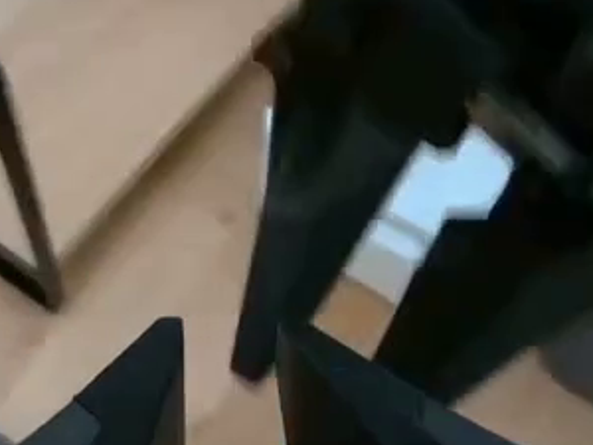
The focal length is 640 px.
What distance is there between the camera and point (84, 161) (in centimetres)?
33.4

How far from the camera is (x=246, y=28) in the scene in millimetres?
406

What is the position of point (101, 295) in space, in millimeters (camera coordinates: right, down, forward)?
(-109, 41, 346)

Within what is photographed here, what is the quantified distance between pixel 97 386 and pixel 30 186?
18.7cm

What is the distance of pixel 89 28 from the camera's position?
38.2 cm

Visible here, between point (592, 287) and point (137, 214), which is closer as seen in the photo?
point (592, 287)

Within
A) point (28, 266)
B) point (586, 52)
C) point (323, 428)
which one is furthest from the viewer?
point (28, 266)

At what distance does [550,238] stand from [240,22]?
286mm

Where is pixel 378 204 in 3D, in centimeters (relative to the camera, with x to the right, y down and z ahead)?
(1.8, -0.4, 15.5)

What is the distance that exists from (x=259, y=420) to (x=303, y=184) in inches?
8.29

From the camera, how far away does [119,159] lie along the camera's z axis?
1.114ft

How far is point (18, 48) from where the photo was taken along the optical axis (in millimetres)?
364

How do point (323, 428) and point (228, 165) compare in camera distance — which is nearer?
point (323, 428)

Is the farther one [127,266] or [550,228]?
[127,266]

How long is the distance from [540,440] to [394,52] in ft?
0.927

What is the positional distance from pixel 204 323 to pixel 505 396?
0.545ft

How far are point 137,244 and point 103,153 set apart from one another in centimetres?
5.8

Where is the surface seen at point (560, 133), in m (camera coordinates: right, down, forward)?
(0.060, -0.021, 0.164)

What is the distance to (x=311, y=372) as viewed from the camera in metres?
0.087

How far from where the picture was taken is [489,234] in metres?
0.185

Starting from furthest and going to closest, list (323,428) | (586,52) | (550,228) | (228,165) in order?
(228,165), (550,228), (586,52), (323,428)

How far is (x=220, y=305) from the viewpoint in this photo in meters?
0.358

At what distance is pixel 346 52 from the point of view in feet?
0.486
